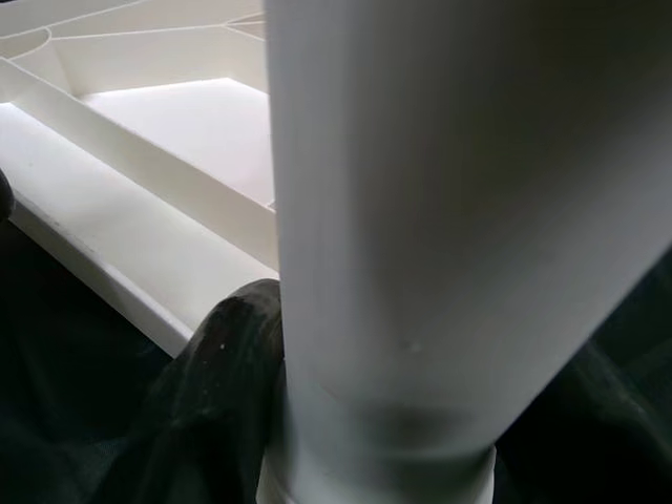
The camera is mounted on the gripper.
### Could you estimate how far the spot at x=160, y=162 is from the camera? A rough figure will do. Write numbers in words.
seven inches

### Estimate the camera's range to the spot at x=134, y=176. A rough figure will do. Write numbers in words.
seven inches

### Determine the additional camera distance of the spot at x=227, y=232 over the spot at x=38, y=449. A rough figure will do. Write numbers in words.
two inches

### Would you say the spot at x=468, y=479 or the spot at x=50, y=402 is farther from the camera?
the spot at x=50, y=402

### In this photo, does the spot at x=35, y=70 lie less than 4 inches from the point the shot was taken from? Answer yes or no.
no

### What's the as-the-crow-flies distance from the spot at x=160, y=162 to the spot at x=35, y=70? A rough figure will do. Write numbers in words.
four inches

